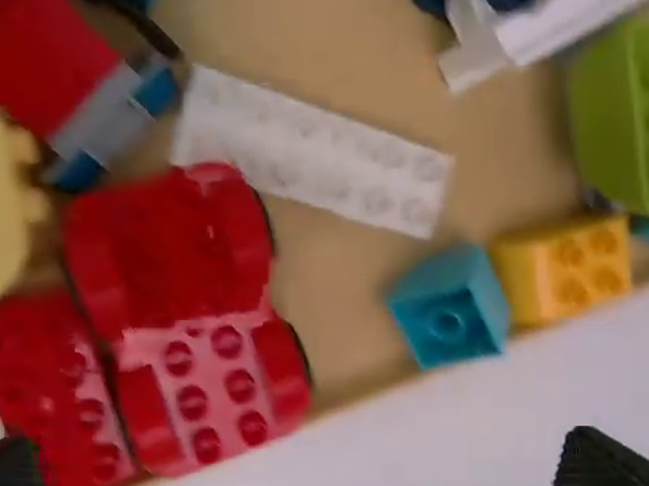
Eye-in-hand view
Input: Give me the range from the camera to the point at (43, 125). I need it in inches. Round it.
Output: 6 in.
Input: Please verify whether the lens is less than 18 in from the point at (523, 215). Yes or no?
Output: Yes.
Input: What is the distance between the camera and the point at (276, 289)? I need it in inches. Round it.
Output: 8 in.
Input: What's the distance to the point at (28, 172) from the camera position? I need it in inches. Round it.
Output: 6 in.
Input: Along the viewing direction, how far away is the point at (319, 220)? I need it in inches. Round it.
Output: 8 in.
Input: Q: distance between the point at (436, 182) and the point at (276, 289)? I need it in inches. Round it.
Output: 3 in.
